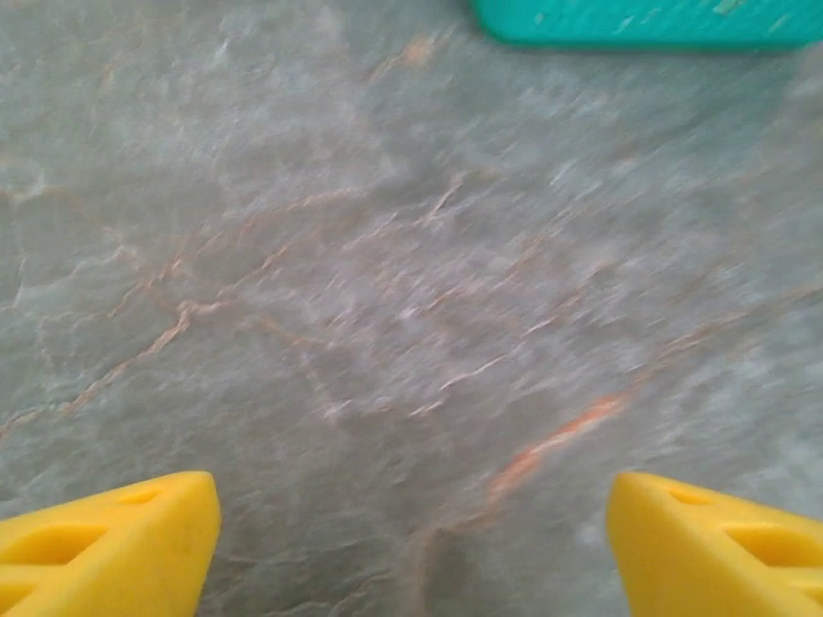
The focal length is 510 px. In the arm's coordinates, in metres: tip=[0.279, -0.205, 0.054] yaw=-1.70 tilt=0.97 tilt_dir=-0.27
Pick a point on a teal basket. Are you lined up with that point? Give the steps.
Teal basket: pixel (713, 25)
Spot straight below the gripper: (380, 523)
Offset right in the picture: about 0.148 m
Offset up in the picture: about 0.214 m
Picture right, in the arm's axes = (cos(yaw), sin(yaw)) = (cos(-1.70), sin(-1.70)) = (-0.129, -0.992)
Picture up, in the arm's axes = (-sin(yaw), cos(yaw)) = (0.992, -0.129)
Move = offset right * picture right + offset up * picture up = 0.148 * (-0.129, -0.992) + 0.214 * (0.992, -0.129) = (0.193, -0.174) m
New position = tip + move = (0.279, -0.205) + (0.193, -0.174) = (0.472, -0.379) m
Length of the move = sqrt(0.193^2 + (-0.174)^2) = 0.260 m
Lined up (within 0.02 m)? 0.260 >= 0.02, so no
